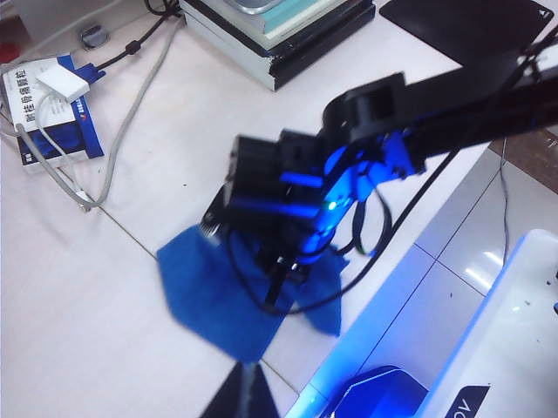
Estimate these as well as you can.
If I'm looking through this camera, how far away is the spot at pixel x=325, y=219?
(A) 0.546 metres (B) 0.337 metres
(B) 0.337 metres
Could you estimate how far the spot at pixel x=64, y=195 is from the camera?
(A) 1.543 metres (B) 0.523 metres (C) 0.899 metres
(B) 0.523 metres
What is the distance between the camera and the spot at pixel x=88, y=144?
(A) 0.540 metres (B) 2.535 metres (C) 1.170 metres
(A) 0.540 metres
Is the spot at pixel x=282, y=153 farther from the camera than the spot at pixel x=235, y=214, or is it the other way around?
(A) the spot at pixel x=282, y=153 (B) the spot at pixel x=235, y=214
(B) the spot at pixel x=235, y=214
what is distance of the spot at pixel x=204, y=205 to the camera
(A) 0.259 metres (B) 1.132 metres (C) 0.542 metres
(C) 0.542 metres
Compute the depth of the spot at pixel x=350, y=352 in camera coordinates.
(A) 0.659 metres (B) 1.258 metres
(B) 1.258 metres
